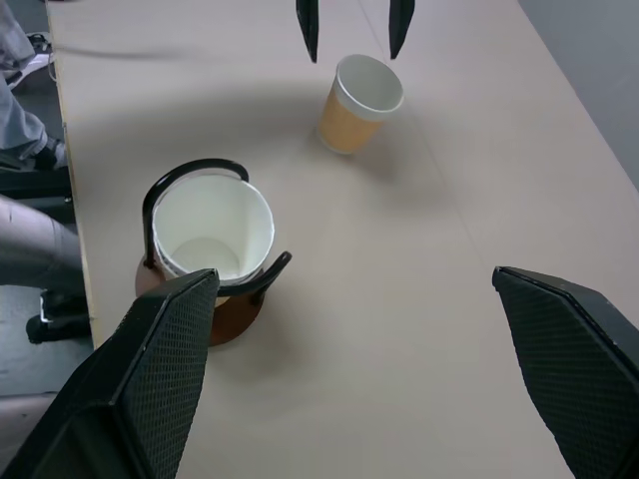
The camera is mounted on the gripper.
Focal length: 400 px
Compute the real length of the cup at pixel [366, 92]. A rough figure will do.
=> 4 inches
